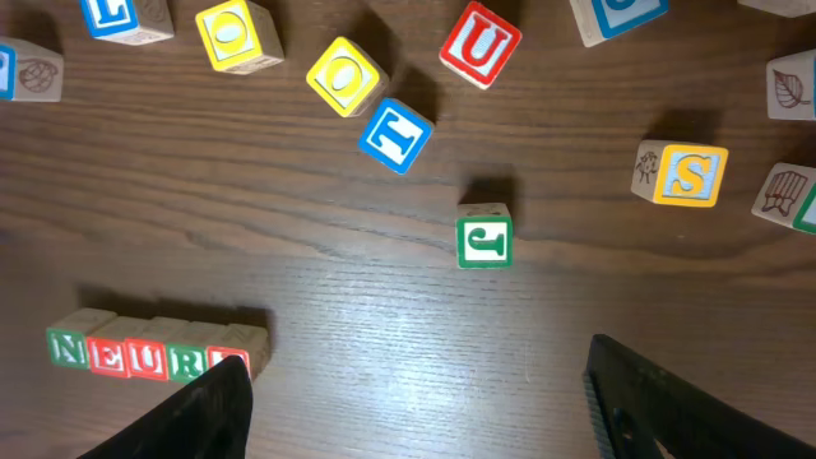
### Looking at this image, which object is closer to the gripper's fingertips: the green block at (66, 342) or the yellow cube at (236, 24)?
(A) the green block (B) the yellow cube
(B) the yellow cube

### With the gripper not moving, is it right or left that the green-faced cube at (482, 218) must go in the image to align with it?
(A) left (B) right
(A) left

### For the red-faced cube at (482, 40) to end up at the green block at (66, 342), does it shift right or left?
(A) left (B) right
(A) left

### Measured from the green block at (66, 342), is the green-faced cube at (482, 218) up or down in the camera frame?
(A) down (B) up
(B) up

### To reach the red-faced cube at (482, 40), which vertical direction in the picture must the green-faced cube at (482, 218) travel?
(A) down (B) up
(B) up

